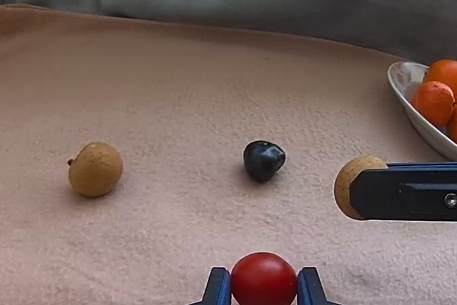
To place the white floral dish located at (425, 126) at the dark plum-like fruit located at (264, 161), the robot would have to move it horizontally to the left in the image.
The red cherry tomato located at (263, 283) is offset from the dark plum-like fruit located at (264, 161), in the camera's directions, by 0.0 cm to the left, 5.0 cm down and 7.8 cm back.
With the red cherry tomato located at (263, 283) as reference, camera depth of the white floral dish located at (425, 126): farther.
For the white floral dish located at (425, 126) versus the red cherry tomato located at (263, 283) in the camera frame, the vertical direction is up.
